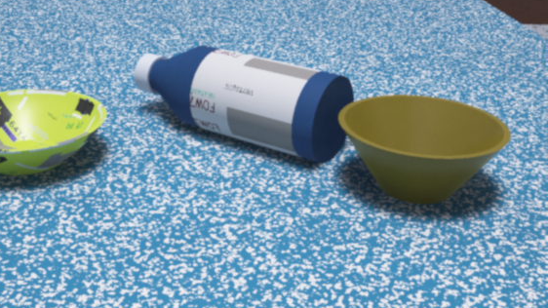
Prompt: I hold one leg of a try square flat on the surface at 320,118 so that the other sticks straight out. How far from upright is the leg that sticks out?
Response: ~90°

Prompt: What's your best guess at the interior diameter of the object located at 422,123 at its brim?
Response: ~10 cm

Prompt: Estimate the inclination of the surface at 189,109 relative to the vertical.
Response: ~15°

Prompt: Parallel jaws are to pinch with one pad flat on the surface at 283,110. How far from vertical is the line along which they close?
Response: ~71°

